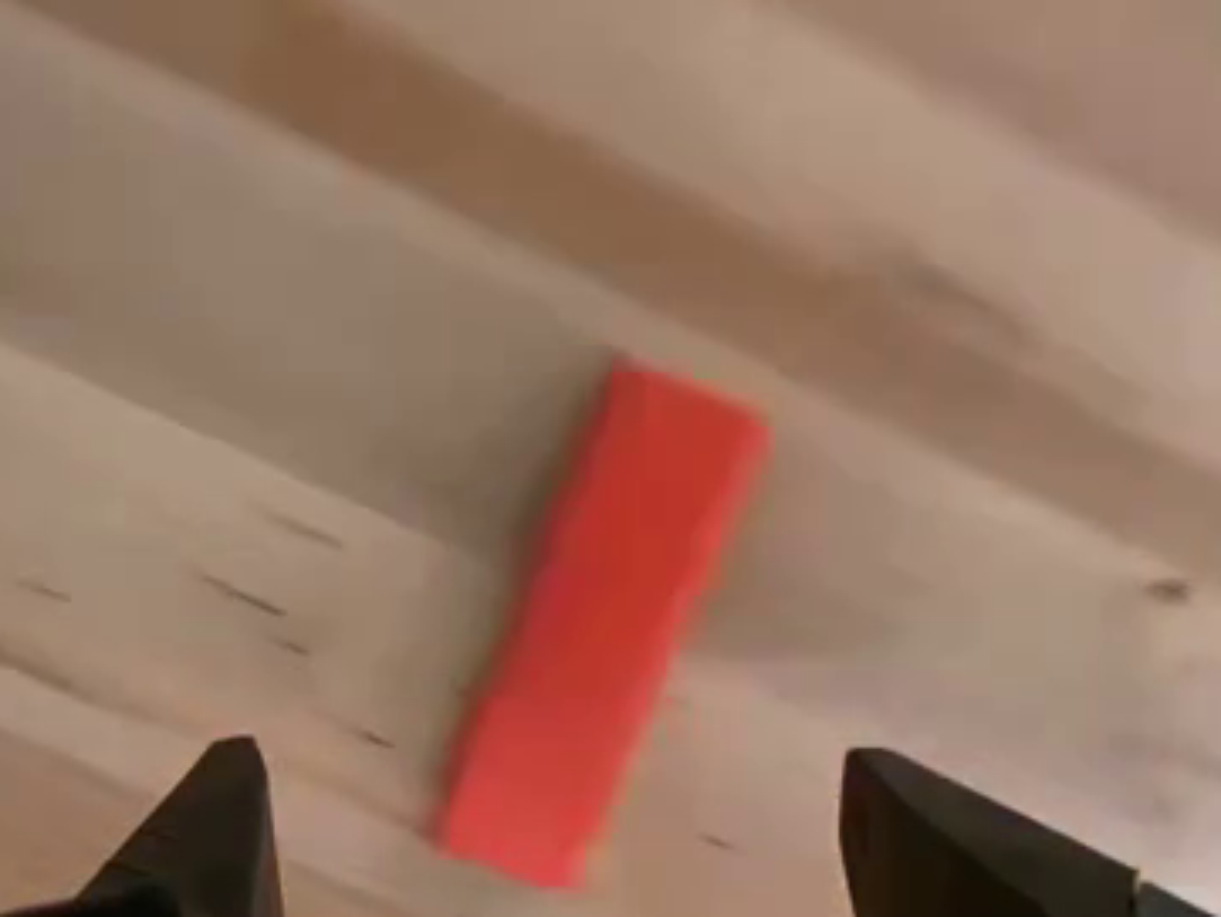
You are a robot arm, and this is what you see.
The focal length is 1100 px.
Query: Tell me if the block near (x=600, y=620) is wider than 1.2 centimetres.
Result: Yes.
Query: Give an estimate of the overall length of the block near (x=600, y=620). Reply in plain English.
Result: I'd put the block near (x=600, y=620) at 8.6 centimetres.
